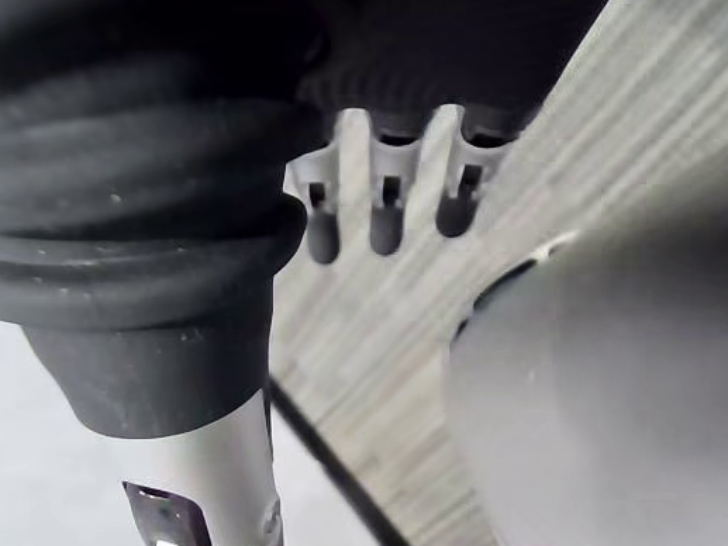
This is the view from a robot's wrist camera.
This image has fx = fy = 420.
Q: Depth difference? point <680, 404> vs. point <213, 527>.
A: 7.5 centimeters.
Q: Quick one: depth of point <310, 515>?
A: 61.0 centimeters.
Q: What's the distance between point <323, 525> and point <668, 435>?
A: 60.1 centimeters.
Q: Depth to point <323, 525>, please.
A: 60.8 centimeters.
Q: Let me know whether point <668, 435> is farther from the camera than 20 centimeters. Write 1 for yes and 0 for no.
A: 0
Q: Is point <280, 166> nearer the camera than point <100, 30> is? Write 1 for yes and 0 for no.
A: 0
